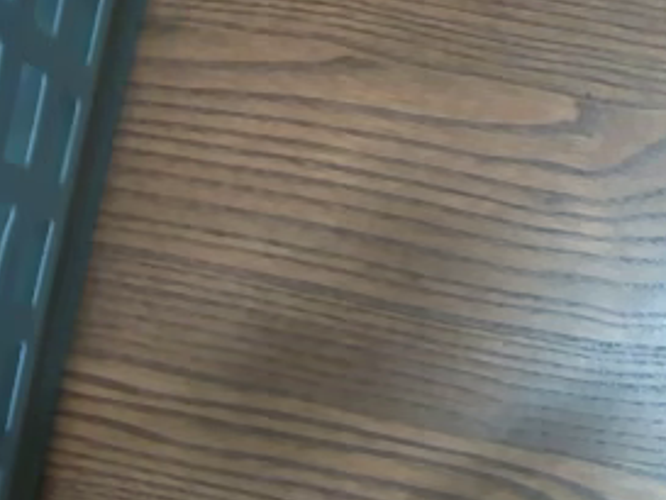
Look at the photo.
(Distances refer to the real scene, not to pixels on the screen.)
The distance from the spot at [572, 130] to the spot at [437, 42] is 6 centimetres.
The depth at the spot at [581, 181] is 27 centimetres.
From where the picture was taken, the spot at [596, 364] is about 26 centimetres away.
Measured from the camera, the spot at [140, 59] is 31 centimetres away.
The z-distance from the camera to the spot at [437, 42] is 29 centimetres.
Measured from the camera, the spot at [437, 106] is 28 centimetres away.
